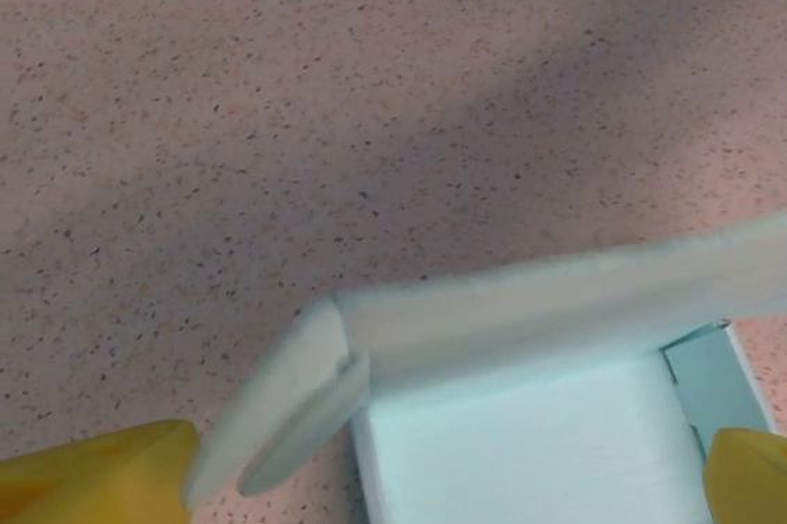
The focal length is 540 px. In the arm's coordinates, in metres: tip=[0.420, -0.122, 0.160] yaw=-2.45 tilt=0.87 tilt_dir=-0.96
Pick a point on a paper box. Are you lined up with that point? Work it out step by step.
Paper box: at (536, 407)
Going straight down, the gripper lands at: (420, 469)
Error right in the picture ≈ 0.052 m
Error up in the picture ≈ 0.026 m
Picture right, in the arm's axes = (cos(yaw), sin(yaw)) = (cos(-2.45), sin(-2.45)) = (-0.770, -0.638)
Picture up, in the arm's axes = (-sin(yaw), cos(yaw)) = (0.638, -0.770)
Move = error right * picture right + error up * picture up = 0.052 * (-0.770, -0.638) + 0.026 * (0.638, -0.770) = (-0.023, -0.053) m
New position = tip + move = (0.420, -0.122) + (-0.023, -0.053) = (0.397, -0.175) m
Distance to move = sqrt((-0.023)^2 + (-0.053)^2) = 0.058 m
Lined up (within 0.02 m)? 0.058 >= 0.02, so no
